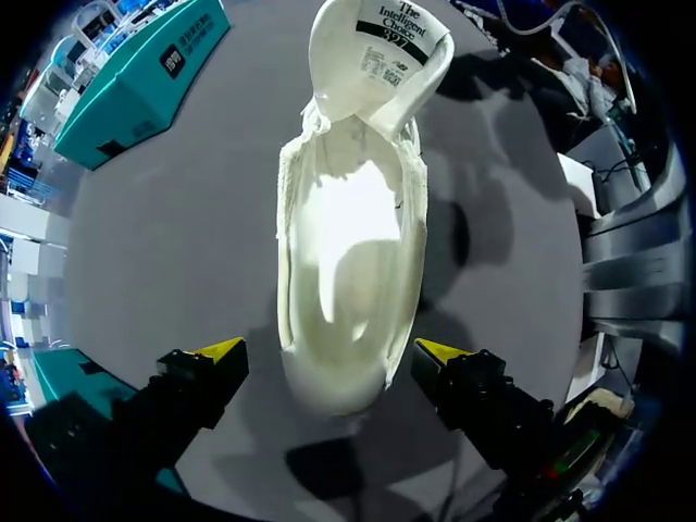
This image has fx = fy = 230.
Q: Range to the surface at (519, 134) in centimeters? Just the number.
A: 21.4
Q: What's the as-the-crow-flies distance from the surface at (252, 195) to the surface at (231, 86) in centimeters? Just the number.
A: 20.8
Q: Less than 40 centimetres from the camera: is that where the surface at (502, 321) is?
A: yes
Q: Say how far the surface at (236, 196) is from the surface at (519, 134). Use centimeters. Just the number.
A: 37.8
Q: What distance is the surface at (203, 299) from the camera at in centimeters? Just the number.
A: 20.4
